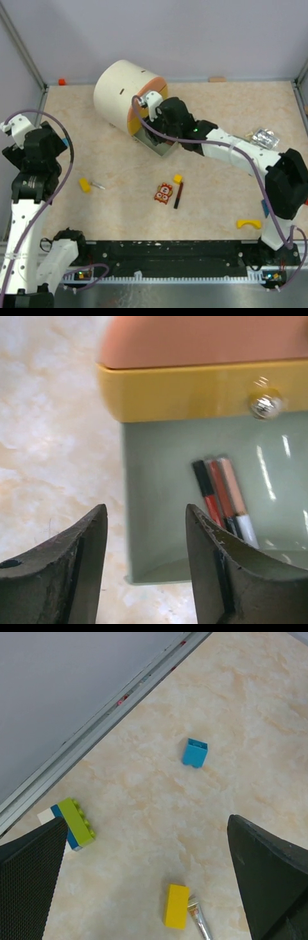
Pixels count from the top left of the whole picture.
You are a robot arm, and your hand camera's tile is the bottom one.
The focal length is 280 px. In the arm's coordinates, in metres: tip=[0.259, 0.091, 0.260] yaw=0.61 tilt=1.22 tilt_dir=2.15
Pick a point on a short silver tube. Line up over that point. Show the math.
Short silver tube: pixel (199, 920)
Spot straight below the gripper: (133, 860)
Error right in the image ≈ 0.087 m
Error up in the image ≈ -0.077 m
Image right, in the arm's axes = (cos(yaw), sin(yaw)) = (cos(0.61), sin(0.61)) = (0.820, 0.573)
Image up, in the arm's axes = (-sin(yaw), cos(yaw)) = (-0.573, 0.820)
Move = error right × image right + error up × image up = 0.087 × (0.820, 0.573) + (-0.077) × (-0.573, 0.820) = (0.115, -0.013) m
Goal = tip + move = (0.259, 0.091) + (0.115, -0.013) = (0.374, 0.078) m
Length of the move = √(0.115² + (-0.013)²) = 0.116 m
Lined up before the move (within 0.02 m)? 0.116 ≥ 0.02, so no
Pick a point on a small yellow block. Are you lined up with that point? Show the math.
Small yellow block: pixel (176, 906)
Spot straight below the gripper: (133, 860)
Error right in the image ≈ 0.055 m
Error up in the image ≈ -0.056 m
Image right, in the arm's axes = (cos(yaw), sin(yaw)) = (cos(0.61), sin(0.61)) = (0.820, 0.573)
Image up, in the arm's axes = (-sin(yaw), cos(yaw)) = (-0.573, 0.820)
Move = error right × image right + error up × image up = 0.055 × (0.820, 0.573) + (-0.056) × (-0.573, 0.820) = (0.077, -0.014) m
Goal = tip + move = (0.259, 0.091) + (0.077, -0.014) = (0.336, 0.077) m
Length of the move = √(0.077² + (-0.014)²) = 0.078 m
Lined up (within 0.02 m)? 0.078 ≥ 0.02, so no
